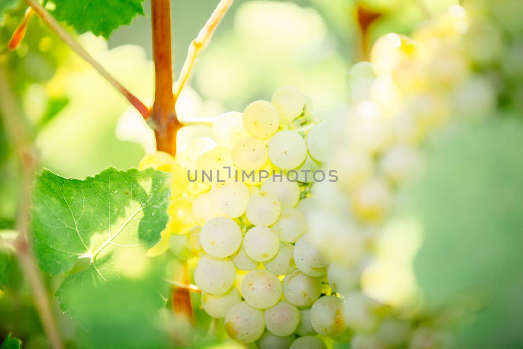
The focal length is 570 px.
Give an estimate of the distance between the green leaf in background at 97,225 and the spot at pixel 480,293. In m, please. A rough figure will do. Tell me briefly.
Around 0.13 m, point to point.
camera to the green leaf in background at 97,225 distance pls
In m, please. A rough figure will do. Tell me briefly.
Somewhere near 0.20 m.
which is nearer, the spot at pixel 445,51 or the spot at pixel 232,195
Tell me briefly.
It looks like the spot at pixel 445,51 is nearer.
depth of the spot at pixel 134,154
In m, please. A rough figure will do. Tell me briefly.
It's 0.26 m away.
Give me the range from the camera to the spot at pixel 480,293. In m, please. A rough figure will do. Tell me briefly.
0.13 m from the camera.
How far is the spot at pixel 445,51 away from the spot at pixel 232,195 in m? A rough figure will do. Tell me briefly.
My estimate is 0.09 m.
